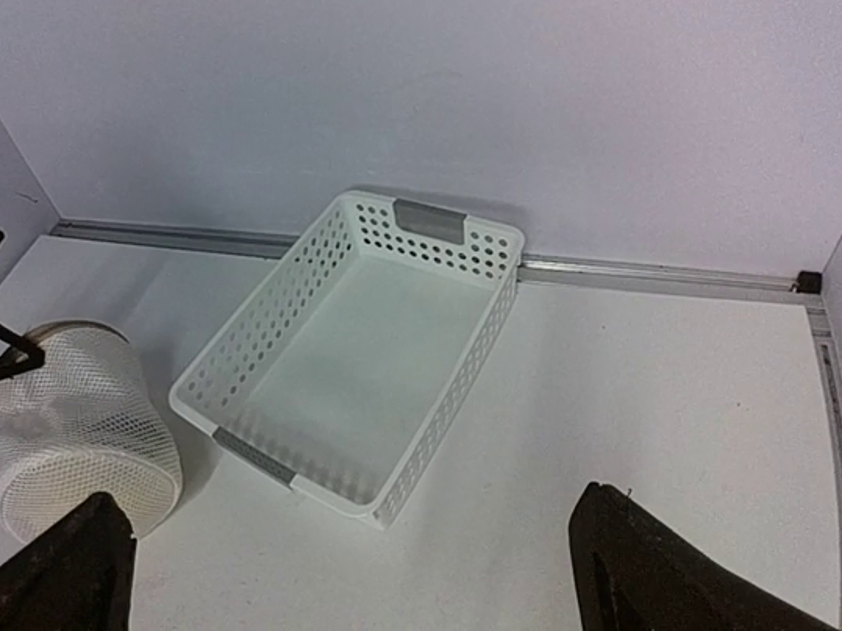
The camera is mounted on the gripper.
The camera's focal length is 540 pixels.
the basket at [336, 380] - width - 21.4 cm
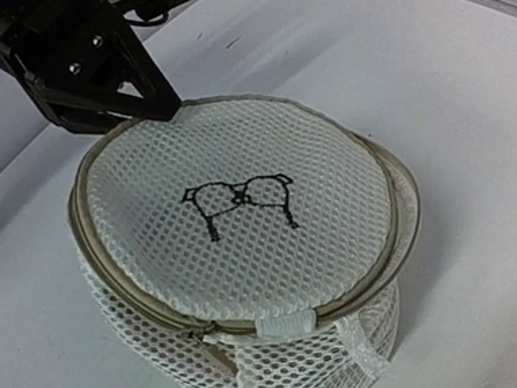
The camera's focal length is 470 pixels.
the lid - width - 16.8 cm
